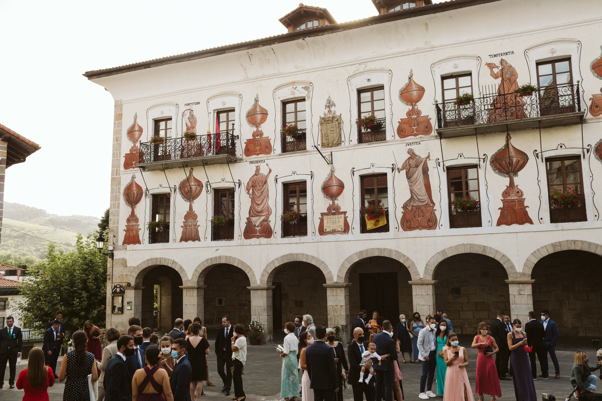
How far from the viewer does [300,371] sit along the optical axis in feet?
42.8

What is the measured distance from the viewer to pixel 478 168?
647 inches

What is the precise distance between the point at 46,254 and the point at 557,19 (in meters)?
26.5

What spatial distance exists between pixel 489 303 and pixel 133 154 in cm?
1550

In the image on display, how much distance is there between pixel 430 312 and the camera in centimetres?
1639

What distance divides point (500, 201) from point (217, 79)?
1191 centimetres

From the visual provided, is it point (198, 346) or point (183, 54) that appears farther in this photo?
point (183, 54)

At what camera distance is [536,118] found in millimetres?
15281

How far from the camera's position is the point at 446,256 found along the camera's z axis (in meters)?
16.4

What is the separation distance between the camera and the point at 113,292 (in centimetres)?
2059

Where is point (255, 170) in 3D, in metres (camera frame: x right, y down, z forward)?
(-1.74, -1.17, 19.27)

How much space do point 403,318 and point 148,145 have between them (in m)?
13.1

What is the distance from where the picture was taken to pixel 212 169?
65.4 ft

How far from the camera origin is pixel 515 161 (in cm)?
1596

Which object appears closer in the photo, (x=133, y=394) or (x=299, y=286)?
(x=133, y=394)

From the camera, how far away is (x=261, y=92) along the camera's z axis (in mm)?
19766

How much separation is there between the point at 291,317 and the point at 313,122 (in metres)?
8.39

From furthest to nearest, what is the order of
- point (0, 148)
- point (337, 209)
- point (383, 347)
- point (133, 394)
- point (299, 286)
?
point (299, 286) > point (337, 209) > point (0, 148) > point (383, 347) > point (133, 394)

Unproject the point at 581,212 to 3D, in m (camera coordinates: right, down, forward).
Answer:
(8.48, 0.38, 15.14)

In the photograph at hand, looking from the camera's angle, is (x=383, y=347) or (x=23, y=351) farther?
(x=23, y=351)

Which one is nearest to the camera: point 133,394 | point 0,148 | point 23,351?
point 133,394

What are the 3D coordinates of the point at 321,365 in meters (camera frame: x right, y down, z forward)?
(0.31, 2.49, 7.55)

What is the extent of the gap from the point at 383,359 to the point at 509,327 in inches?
176
